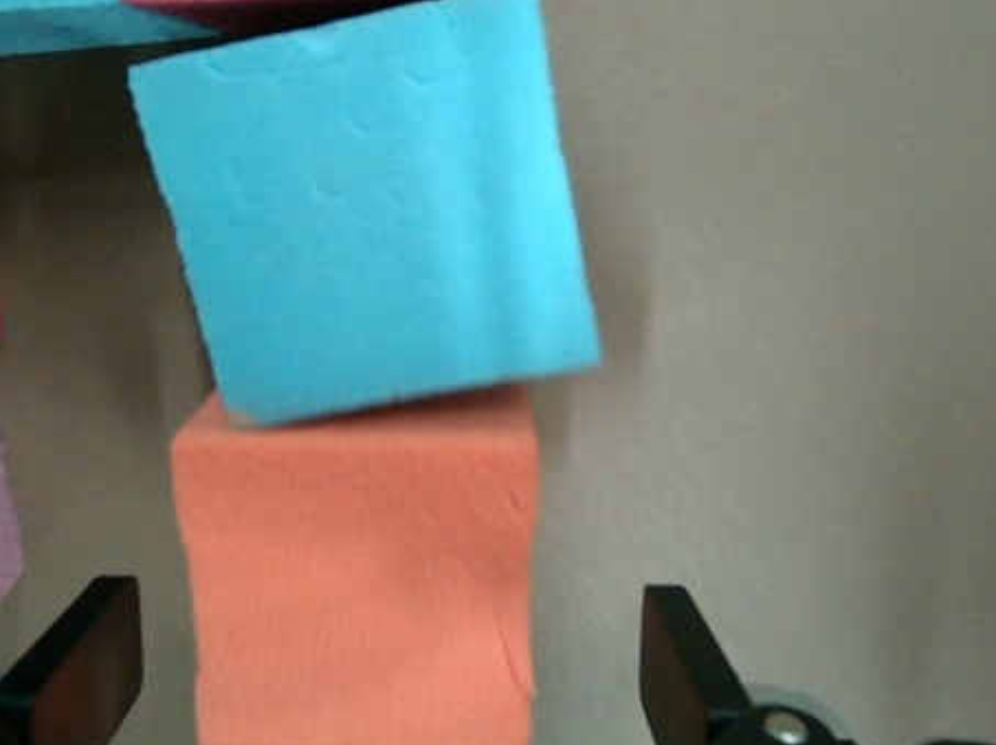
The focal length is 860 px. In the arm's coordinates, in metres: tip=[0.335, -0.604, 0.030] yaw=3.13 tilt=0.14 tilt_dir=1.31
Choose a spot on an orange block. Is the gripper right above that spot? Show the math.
Orange block: pixel (359, 572)
Going straight down, the gripper lands at: (393, 628)
Offset right in the image ~ -0.002 m
Offset up in the image ~ 0.025 m
Image right, in the arm's axes = (cos(yaw), sin(yaw)) = (cos(3.13), sin(3.13)) = (-1.000, 0.012)
Image up, in the arm's axes = (-sin(yaw), cos(yaw)) = (-0.012, -1.000)
Move = offset right * image right + offset up * image up = -0.002 * (-1.000, 0.012) + 0.025 * (-0.012, -1.000) = (0.002, -0.025) m
Goal = tip + move = (0.335, -0.604) + (0.002, -0.025) = (0.337, -0.629) m
Distance to move = sqrt(0.002**2 + (-0.025)**2) = 0.025 m
Lined up (within 0.02 m)? 0.025 >= 0.02, so no
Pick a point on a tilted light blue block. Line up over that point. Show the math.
Tilted light blue block: pixel (363, 212)
Going straight down, the gripper lands at: (393, 628)
Offset right in the image ~ 0.000 m
Offset up in the image ~ 0.083 m
Image right, in the arm's axes = (cos(yaw), sin(yaw)) = (cos(3.13), sin(3.13)) = (-1.000, 0.012)
Image up, in the arm's axes = (-sin(yaw), cos(yaw)) = (-0.012, -1.000)
Move = offset right * image right + offset up * image up = 0.000 * (-1.000, 0.012) + 0.083 * (-0.012, -1.000) = (-0.001, -0.083) m
Goal = tip + move = (0.335, -0.604) + (-0.001, -0.083) = (0.334, -0.687) m
Distance to move = sqrt((-0.001)**2 + (-0.083)**2) = 0.083 m
Lined up to begin with (within 0.02 m)? 0.083 >= 0.02, so no
